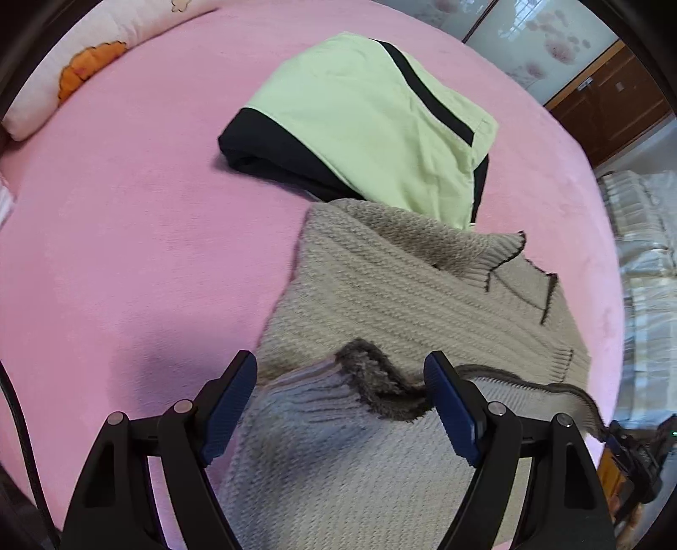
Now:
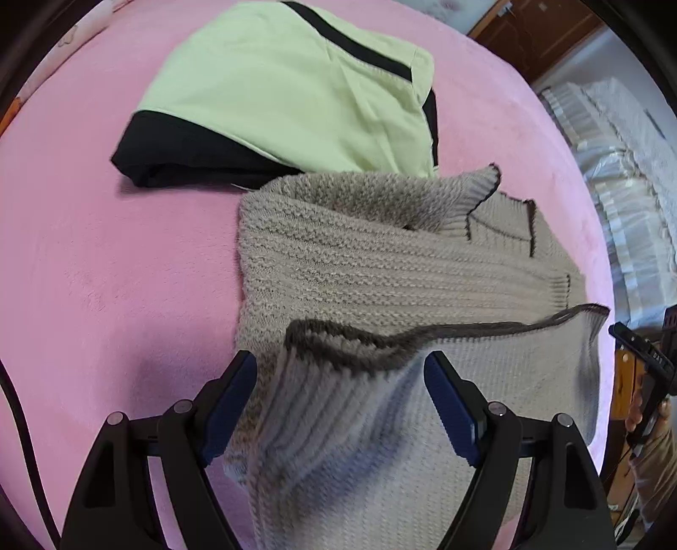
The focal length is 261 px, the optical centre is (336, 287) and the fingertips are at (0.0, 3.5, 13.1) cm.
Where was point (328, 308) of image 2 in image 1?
[354, 307]
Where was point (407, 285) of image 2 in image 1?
[421, 309]
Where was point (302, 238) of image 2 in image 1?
[350, 249]
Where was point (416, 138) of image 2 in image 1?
[461, 196]
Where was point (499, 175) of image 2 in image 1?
[524, 242]
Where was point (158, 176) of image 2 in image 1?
[250, 165]
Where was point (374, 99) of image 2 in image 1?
[436, 154]
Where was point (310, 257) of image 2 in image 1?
[352, 265]
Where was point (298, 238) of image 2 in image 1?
[348, 248]
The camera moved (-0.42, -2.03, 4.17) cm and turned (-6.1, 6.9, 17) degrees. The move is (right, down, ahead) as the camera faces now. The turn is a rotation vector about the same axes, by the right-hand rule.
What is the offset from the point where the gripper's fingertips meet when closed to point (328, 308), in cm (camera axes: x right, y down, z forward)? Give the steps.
Same point in image 1: (354, 307)
Lens distortion: small
Corrected for the turn = (354, 307) rotated by (6.1, -6.9, -17) degrees = (324, 278)
Shift in y = 278 - 308 = -30 px
Pixels from centre = 278 - 287 = -9 px
Depth = (focal length · move down - pixels from centre · move ahead) / shift = (261 · (-2.03) - (-9) · 4.17) / (-30) = (-529.83 - (-37.53)) / (-30) = -492.3 / (-30) = 16.4 cm
Right of the camera = (x - centre x) · depth / focal length = (328 - 336) · 16.4 / 261 = -0.5 cm
Down from the camera = (y - centre y) · depth / focal length = (308 - 287) · 16.4 / 261 = 1.3 cm
From the fingertips = (right, down, depth) - fingertips = (-0.5, 1.3, 16.4) - (0.0, 3.5, 13.1) = (-0.5, -2.2, 3.3) cm
Between the fingers? no
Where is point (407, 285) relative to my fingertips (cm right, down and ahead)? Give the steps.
Same point in image 1: (421, 309)
Lens distortion: small
Corrected for the turn = (421, 309) rotated by (6.1, -6.9, -17) degrees = (386, 261)
Shift in y = 261 - 285 = -24 px
Pixels from centre = 261 - 287 = -26 px
Depth = (focal length · move down - pixels from centre · move ahead) / shift = (261 · (-2.03) - (-26) · 4.17) / (-24) = (-529.83 - (-108.42)) / (-24) = -421.41 / (-24) = 17.6 cm
Right of the camera = (x - centre x) · depth / focal length = (407 - 336) · 17.6 / 261 = 4.8 cm
Down from the camera = (y - centre y) · depth / focal length = (285 - 287) · 17.6 / 261 = -0.1 cm
From the fingertips = (right, down, depth) - fingertips = (4.8, -0.1, 17.6) - (0.0, 3.5, 13.1) = (4.8, -3.6, 4.5) cm
Between the fingers? no
